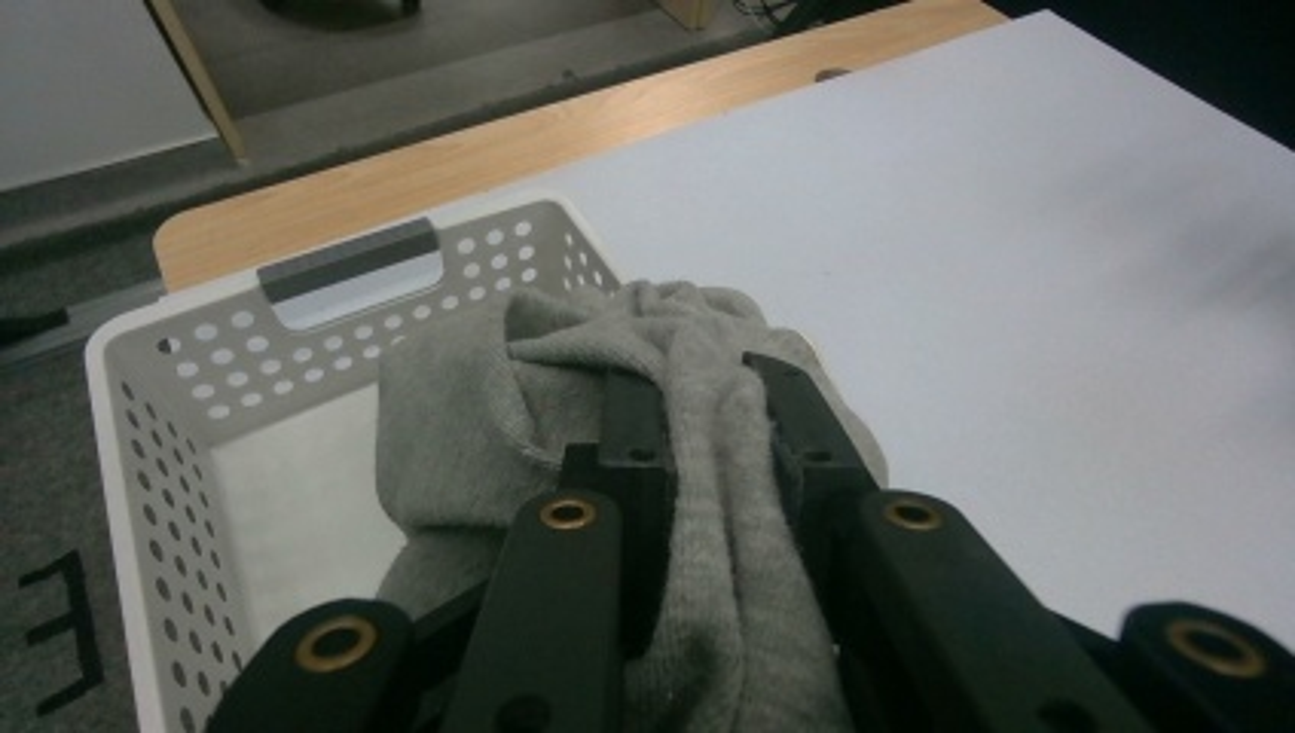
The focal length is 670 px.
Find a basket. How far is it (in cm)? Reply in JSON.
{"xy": [230, 371], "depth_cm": 30.2}
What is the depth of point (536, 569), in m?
0.063
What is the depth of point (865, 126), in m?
0.524
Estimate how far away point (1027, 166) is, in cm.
50.8
